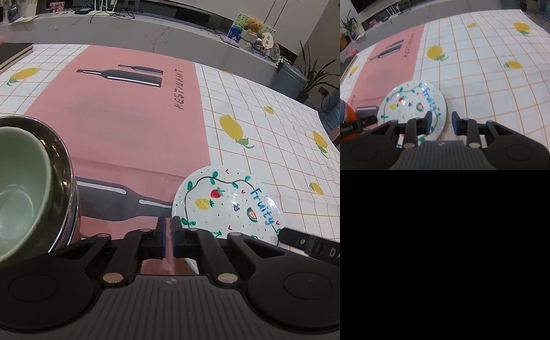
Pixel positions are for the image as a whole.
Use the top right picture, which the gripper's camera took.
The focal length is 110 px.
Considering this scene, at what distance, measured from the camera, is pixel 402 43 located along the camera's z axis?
39.6 centimetres

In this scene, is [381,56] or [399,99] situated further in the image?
[381,56]

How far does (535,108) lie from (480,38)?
242mm

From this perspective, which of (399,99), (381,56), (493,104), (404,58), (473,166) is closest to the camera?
(473,166)

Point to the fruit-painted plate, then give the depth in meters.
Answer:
[414, 104], 0.199 meters

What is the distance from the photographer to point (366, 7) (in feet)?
3.373

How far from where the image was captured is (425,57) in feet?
1.003

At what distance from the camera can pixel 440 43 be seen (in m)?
0.329

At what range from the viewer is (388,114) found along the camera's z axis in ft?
0.642

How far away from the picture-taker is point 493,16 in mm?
387

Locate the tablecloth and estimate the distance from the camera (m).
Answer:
(495, 79), 0.213 m

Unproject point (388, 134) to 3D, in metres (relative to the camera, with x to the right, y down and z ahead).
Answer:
(-0.038, 0.033, 0.063)

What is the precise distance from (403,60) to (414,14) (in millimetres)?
1228

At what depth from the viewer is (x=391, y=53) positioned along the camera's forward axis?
0.375m

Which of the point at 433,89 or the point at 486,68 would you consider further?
the point at 486,68

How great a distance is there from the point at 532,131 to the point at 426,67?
27.7 centimetres

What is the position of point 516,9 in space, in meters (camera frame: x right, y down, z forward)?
(0.856, -0.913, 0.886)

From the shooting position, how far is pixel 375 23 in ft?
4.507

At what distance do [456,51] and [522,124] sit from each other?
0.234m
